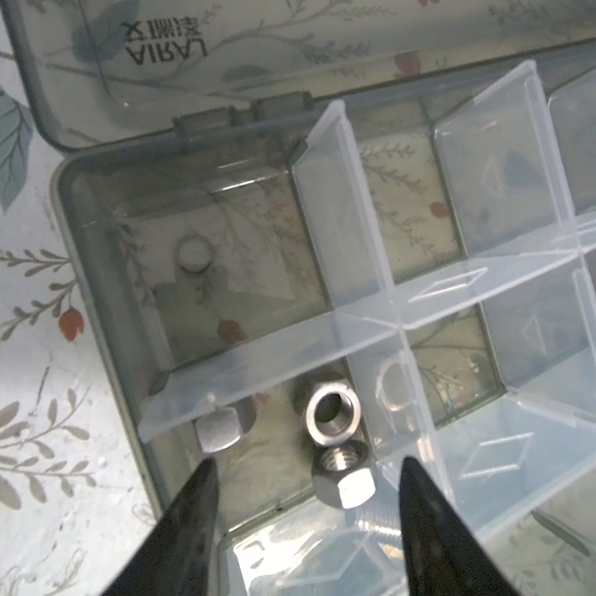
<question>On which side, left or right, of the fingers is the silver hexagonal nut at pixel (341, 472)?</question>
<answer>Right</answer>
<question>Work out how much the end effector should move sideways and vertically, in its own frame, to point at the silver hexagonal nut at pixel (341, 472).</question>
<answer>1.3 centimetres right / 3.4 centimetres down</answer>
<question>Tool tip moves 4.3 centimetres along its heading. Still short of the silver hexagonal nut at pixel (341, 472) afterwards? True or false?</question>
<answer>False</answer>
